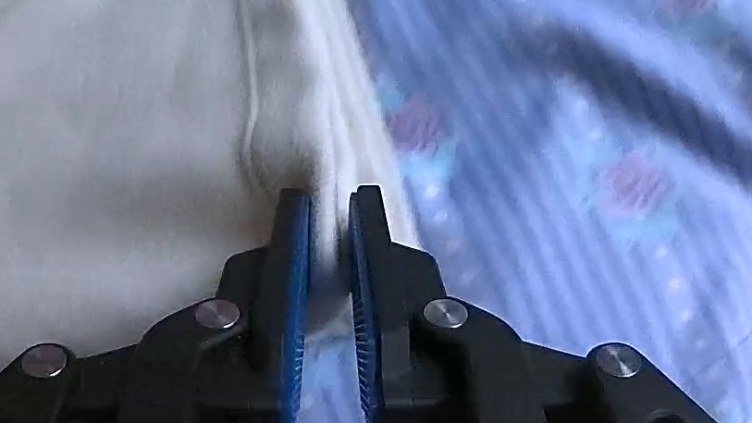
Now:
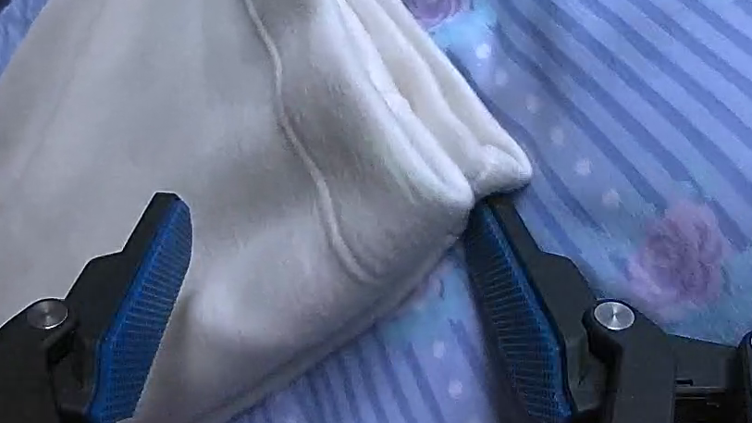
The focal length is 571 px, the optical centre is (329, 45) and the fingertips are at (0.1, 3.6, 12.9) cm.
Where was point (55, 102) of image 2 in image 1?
out of view
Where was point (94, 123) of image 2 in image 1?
[40, 62]
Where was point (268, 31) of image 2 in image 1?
[257, 80]
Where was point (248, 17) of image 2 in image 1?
[243, 58]
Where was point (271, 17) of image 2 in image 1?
[267, 70]
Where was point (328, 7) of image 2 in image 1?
[324, 96]
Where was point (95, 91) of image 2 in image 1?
[45, 30]
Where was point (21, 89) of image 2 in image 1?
out of view
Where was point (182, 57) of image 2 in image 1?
[155, 54]
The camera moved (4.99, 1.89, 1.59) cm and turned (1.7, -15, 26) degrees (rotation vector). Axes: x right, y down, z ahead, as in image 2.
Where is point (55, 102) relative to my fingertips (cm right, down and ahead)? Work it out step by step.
Match in image 1: out of view, so can't triangulate
Estimated depth ~ 24.5 cm
Right of the camera ~ -12.9 cm
Down from the camera ~ 2.7 cm
Offset = (right, down, depth) - fingertips = (-12.9, 2.7, 24.5) - (0.1, 3.6, 12.9) = (-13.0, -0.9, 11.6) cm
Is that point where the fingertips would close? no
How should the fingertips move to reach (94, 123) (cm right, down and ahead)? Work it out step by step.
Match in image 1: (40, 62)
Lens distortion: large, but it mostly cancels out here
With the camera's turn undone = (40, 62) rotated by (-1.7, 15, -26) degrees = (240, 160)
Parallax in x = 240 - 94 = 146 px
Pixels from centre = 240 - 329 = -89 px
Depth = (focal length * move right - pixels from centre * move ahead) / parallax = (571 * 4.99 - (-89) * 1.59) / 146 = (2849.29 - (-141.51)) / 146 = 2990.8 / 146 = 20.5 cm
Right of the camera ~ -9.0 cm
Down from the camera ~ 3.0 cm
Offset = (right, down, depth) - fingertips = (-9.0, 3.0, 20.5) - (0.1, 3.6, 12.9) = (-9.1, -0.6, 7.6) cm
Is that point where the fingertips would close? no
